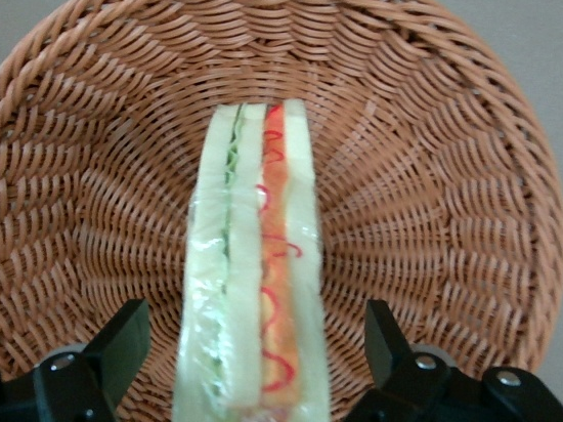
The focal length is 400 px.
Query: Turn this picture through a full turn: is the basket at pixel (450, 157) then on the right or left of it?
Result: right
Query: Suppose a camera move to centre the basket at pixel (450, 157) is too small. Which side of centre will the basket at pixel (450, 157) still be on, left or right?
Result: right
